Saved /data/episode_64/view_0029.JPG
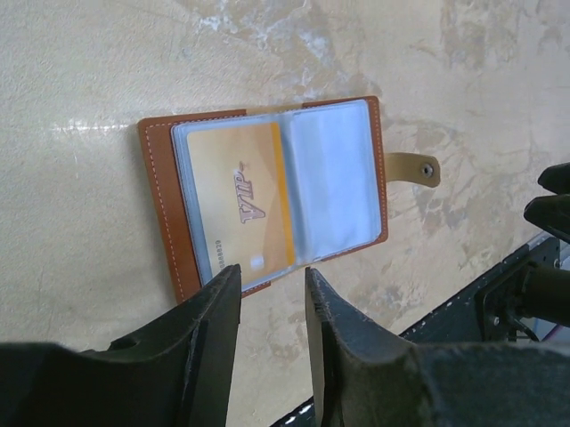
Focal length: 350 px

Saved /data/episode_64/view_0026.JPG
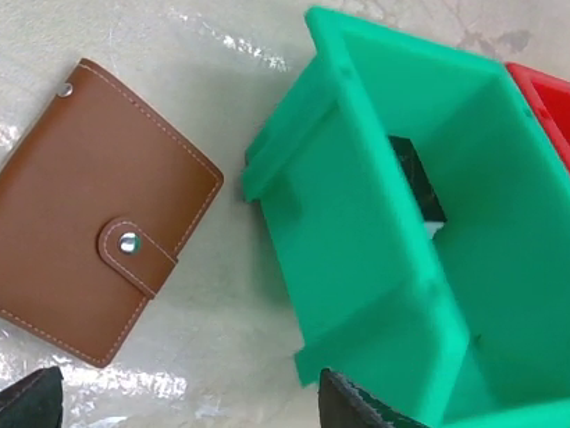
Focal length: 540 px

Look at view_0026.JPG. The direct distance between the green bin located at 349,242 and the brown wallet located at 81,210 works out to 4.2 inches.
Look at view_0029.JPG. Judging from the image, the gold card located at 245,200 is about 3.3 inches long.
